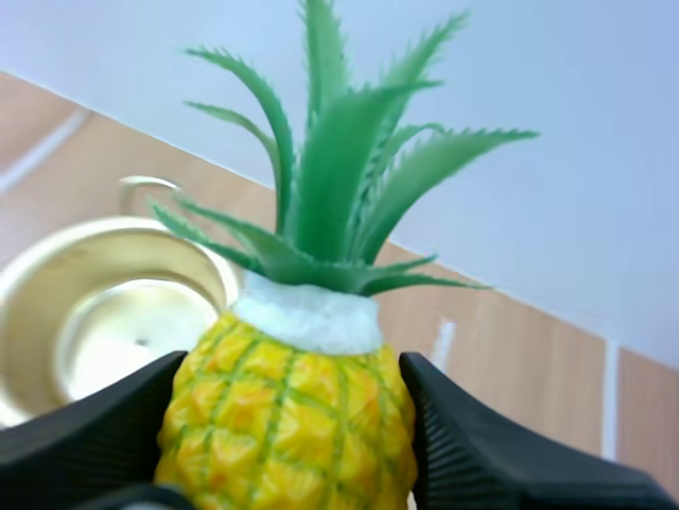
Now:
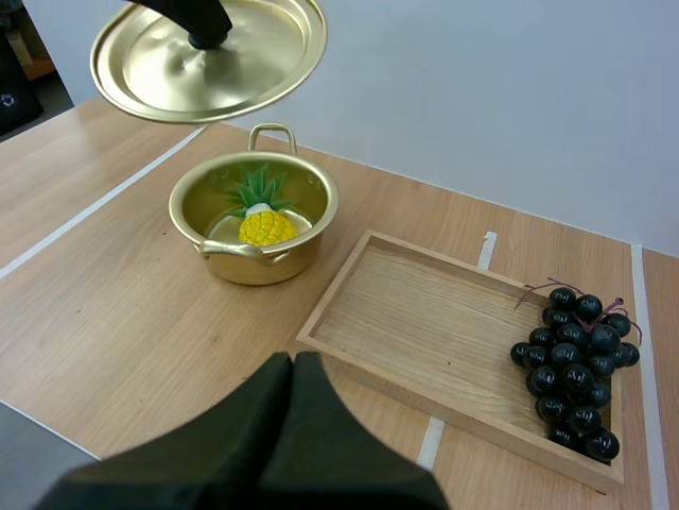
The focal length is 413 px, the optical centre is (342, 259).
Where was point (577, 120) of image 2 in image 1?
[580, 217]
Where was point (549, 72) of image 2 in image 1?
[556, 156]
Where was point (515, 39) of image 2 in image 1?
[518, 106]
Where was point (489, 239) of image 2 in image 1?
[445, 334]
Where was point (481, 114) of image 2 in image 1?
[455, 182]
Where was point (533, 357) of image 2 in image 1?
out of view
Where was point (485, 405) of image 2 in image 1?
out of view
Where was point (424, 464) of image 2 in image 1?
out of view
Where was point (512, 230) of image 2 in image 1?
[475, 317]
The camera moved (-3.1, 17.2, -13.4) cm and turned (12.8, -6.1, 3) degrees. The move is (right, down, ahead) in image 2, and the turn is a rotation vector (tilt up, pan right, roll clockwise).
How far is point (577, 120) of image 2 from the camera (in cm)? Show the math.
In image 1: (580, 217)
Lens distortion: small
Corrected for the turn = (580, 217) rotated by (-12.8, 6.1, -3) degrees = (642, 295)
Disparity in y = 295 - 120 = 175 px
Pixels from centre = 295 - 259 = 36 px
Depth = (focal length * move down - pixels from centre * move ahead) / disparity = (413 * 17.2 - 36 * (-13.4)) / 175 = (7103.6 - (-482.4)) / 175 = 7586 / 175 = 43.3 cm
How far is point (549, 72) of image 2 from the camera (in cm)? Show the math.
In image 1: (556, 156)
Lens distortion: small
Corrected for the turn = (556, 156) rotated by (-12.8, 6.1, -3) degrees = (603, 235)
Disparity in y = 235 - 72 = 163 px
Pixels from centre = 235 - 259 = -24 px
Depth = (focal length * move down - pixels from centre * move ahead) / disparity = (413 * 17.2 - (-24) * (-13.4)) / 163 = (7103.6 - 321.6) / 163 = 6782 / 163 = 41.6 cm
